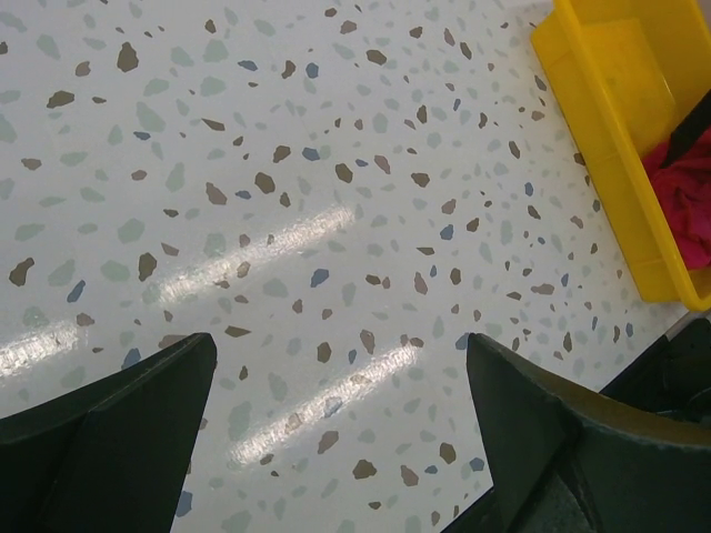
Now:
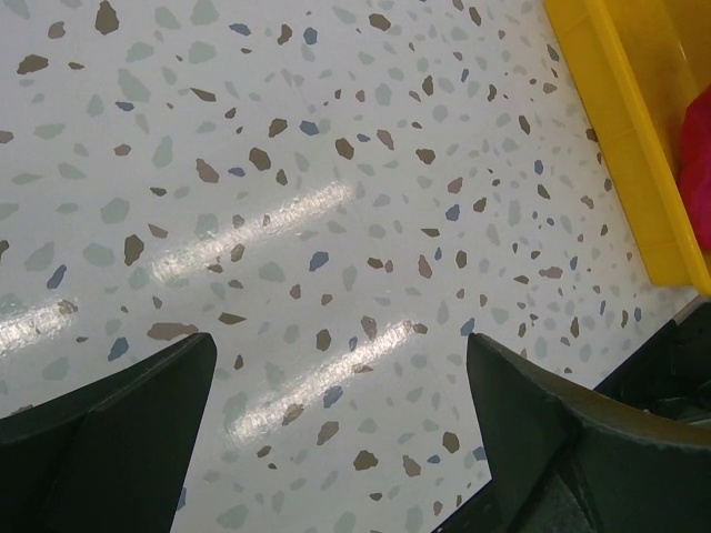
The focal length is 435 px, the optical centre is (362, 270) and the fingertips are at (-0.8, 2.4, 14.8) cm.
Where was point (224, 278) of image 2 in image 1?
[230, 293]
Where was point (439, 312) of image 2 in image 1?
[435, 327]
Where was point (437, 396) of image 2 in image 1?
[433, 408]
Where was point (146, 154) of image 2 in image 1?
[160, 179]
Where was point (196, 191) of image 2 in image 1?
[205, 212]
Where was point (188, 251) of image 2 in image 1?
[197, 268]
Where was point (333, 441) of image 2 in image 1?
[333, 450]
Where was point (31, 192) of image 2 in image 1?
[55, 214]
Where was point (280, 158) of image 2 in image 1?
[284, 182]
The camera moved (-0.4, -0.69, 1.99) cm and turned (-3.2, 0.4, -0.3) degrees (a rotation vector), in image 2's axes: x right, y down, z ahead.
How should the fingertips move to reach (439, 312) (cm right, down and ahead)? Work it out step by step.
Same point in image 1: (435, 327)
Lens distortion: small
Without the rotation = (435, 327) rotated by (3.2, -0.4, 0.3) degrees = (431, 303)
Shift in y = 303 - 312 = -9 px, too small to triangulate
Depth: about 37.1 cm
Right of the camera = (x - centre x) * depth / focal length = (439 - 362) * 37.1 / 435 = 6.6 cm
Down from the camera = (y - centre y) * depth / focal length = (312 - 270) * 37.1 / 435 = 3.6 cm
From the fingertips = (right, down, depth) - fingertips = (6.6, 3.6, 37.1) - (-0.8, 2.4, 14.8) = (7.4, 1.2, 22.3) cm
Would the fingertips close on that exact spot? no
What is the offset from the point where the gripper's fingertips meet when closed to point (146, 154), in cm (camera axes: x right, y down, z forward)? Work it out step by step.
Same point in image 1: (160, 179)
Lens distortion: small
Without the rotation = (160, 179) rotated by (3.2, -0.4, 0.3) degrees = (154, 152)
Shift in x = 154 - 146 = 8 px, too small to triangulate
Depth: about 29.6 cm
Right of the camera: about -14.9 cm
Down from the camera: about -7.9 cm
From the fingertips = (right, down, depth) - fingertips = (-14.9, -7.9, 29.6) - (-0.8, 2.4, 14.8) = (-14.1, -10.3, 14.8) cm
Would the fingertips close on that exact spot? no
